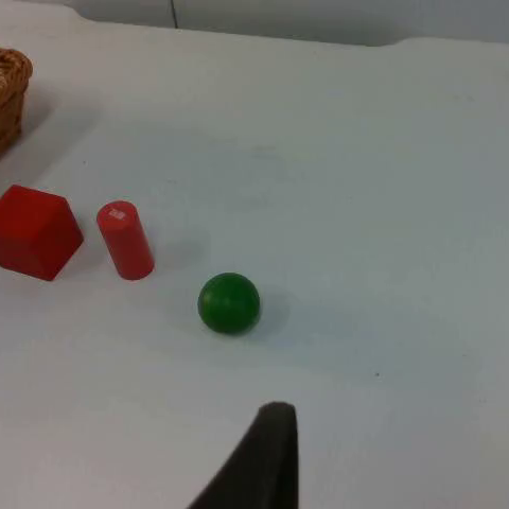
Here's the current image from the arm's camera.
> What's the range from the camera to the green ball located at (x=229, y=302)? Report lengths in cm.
44.7 cm
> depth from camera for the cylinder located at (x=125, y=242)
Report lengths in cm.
47.2 cm
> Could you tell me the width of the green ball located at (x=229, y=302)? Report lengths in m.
0.044 m
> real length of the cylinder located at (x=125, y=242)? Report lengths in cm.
6.6 cm
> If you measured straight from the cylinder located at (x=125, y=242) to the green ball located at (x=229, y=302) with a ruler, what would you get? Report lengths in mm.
93 mm
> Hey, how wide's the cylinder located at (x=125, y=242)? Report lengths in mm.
28 mm
